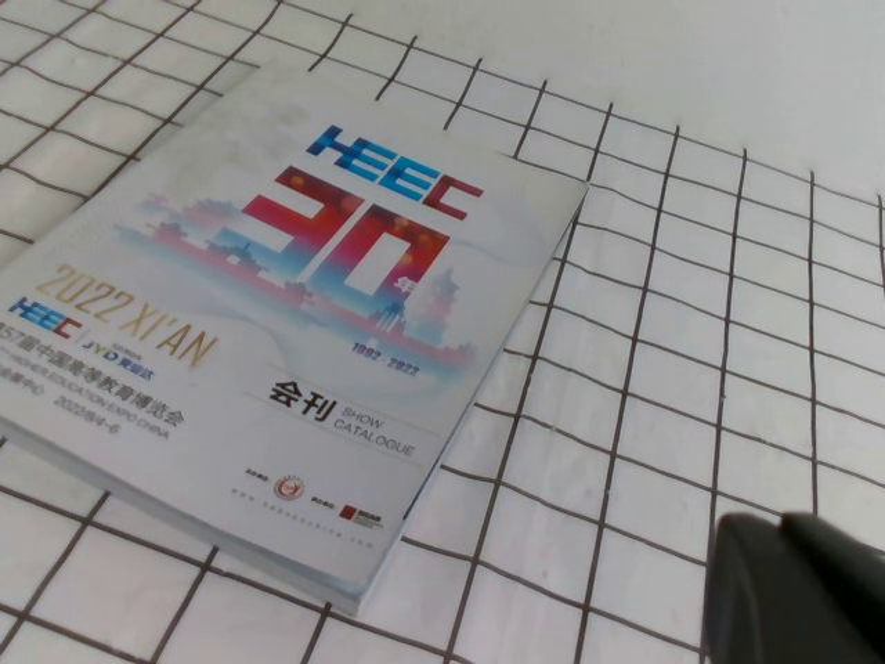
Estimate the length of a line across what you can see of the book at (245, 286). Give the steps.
Real span ≈ 21.5 cm
Edges: (85, 205), (471, 401)
Apparent span = sqrt((471 - 85)^2 + (401 - 205)^2) = 433 px
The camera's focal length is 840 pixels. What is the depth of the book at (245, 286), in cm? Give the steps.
Distance from the camera = focal length * real span / apparent span = 840 * 21.5 / 433 = 41.7 cm
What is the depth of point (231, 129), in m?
0.484
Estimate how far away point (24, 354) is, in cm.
35.5
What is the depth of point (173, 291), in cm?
39.4
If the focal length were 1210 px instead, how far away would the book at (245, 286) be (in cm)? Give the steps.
Distance from the camera = focal length * real span / apparent span = 1210 * 21.5 / 433 = 60.1 cm
